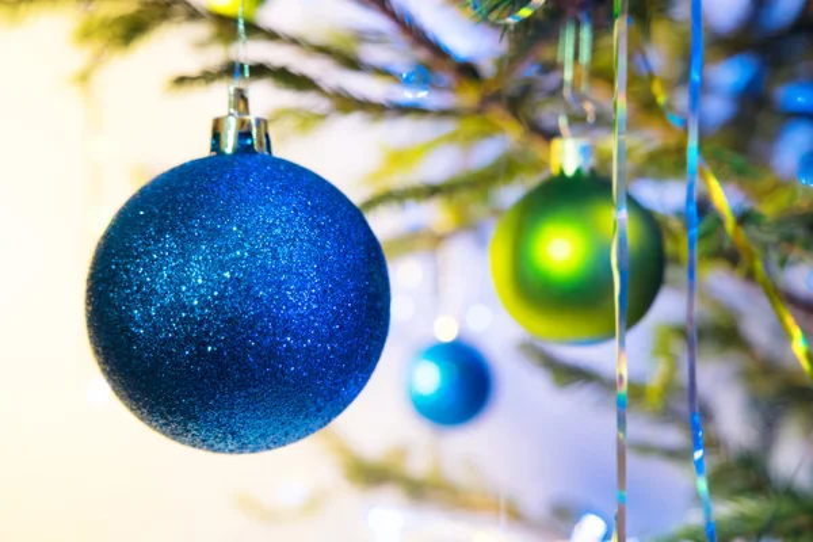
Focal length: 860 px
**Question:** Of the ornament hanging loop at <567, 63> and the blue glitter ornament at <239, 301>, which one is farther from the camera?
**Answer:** The ornament hanging loop

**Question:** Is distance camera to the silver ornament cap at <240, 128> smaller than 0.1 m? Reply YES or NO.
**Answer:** NO

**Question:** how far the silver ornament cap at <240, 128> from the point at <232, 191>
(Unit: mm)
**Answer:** 28 mm

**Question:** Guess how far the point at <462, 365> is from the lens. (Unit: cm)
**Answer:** 33.4 cm

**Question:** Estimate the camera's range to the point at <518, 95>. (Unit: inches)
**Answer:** 10.9 in

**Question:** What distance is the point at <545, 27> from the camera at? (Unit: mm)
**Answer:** 240 mm

